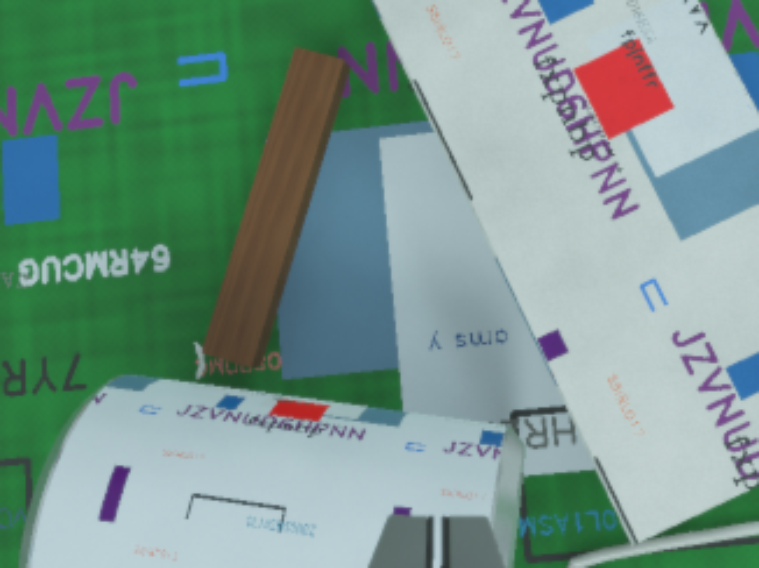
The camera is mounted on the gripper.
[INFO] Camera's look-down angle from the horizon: 80 degrees
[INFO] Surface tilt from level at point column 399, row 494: 35 degrees
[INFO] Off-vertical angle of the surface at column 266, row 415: 24 degrees
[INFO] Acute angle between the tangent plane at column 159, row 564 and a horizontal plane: 1 degree
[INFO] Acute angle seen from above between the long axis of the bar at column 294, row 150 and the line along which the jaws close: 75 degrees
